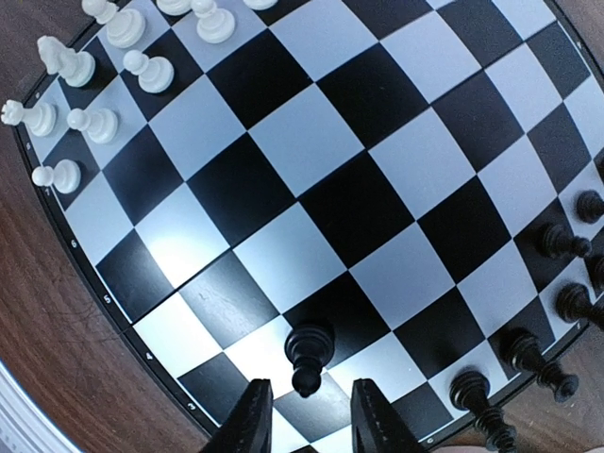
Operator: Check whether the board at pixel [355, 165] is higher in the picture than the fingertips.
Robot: Yep.
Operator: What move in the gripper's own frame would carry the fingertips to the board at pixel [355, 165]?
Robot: 16 millimeters right; 60 millimeters up; 52 millimeters forward.
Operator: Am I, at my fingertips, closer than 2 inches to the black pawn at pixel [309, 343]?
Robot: Yep.
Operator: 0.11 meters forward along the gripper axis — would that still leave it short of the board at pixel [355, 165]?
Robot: Nope.
